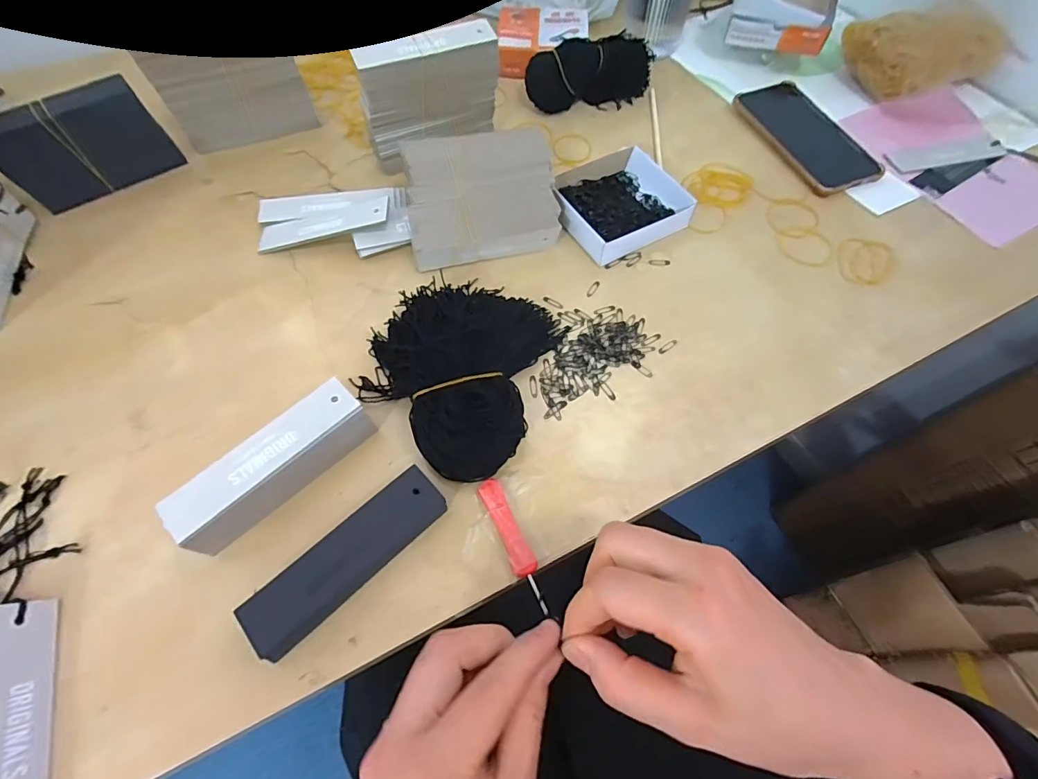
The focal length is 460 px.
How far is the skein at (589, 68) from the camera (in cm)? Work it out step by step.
Opposite edges: (523, 81), (650, 67)
Actual size across the view: about 14.6 cm
Apparent size = sqrt((650 - 523)^2 + (81 - 67)^2) = 128 px
Depth = focal length * actual size / apparent size = 460 * 14.6 / 128 = 52.5 cm
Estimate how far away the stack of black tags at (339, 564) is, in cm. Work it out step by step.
Opposite edges: (249, 642), (437, 488)
Actual size across the view: about 14.9 cm
Apparent size = sqrt((437 - 249)^2 + (642 - 488)^2) = 243 px
Depth = focal length * actual size / apparent size = 460 * 14.9 / 243 = 28.2 cm
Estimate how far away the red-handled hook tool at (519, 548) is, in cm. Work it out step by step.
Opposite edges: (484, 481), (550, 617)
Actual size across the view: about 9.7 cm
Apparent size = sqrt((550 - 484)^2 + (617 - 481)^2) = 151 px
Depth = focal length * actual size / apparent size = 460 * 9.7 / 151 = 29.5 cm
